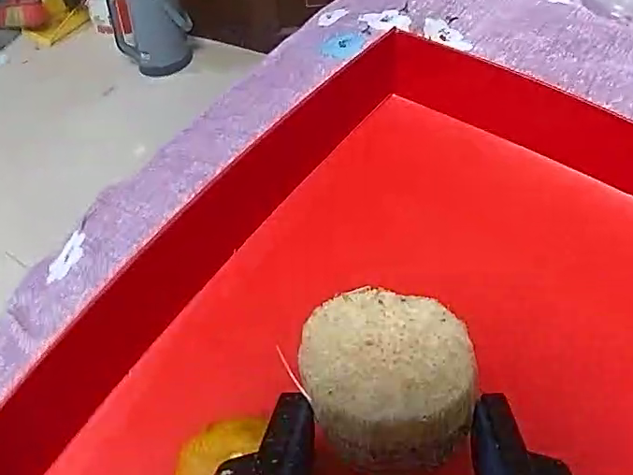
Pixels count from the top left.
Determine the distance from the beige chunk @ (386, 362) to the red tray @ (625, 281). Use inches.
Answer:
4.8
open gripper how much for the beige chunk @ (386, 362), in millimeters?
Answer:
33
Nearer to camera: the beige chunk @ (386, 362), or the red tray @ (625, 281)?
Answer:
beige chunk
